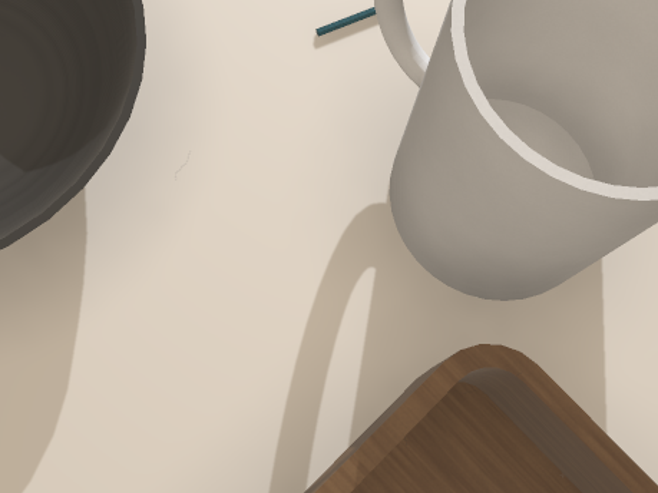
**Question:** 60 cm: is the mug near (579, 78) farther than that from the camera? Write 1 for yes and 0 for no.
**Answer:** 0

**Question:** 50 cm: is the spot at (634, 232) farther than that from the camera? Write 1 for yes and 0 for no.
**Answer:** 0

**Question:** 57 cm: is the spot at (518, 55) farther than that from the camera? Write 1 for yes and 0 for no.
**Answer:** 0

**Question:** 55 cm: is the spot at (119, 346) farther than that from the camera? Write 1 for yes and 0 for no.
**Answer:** 0

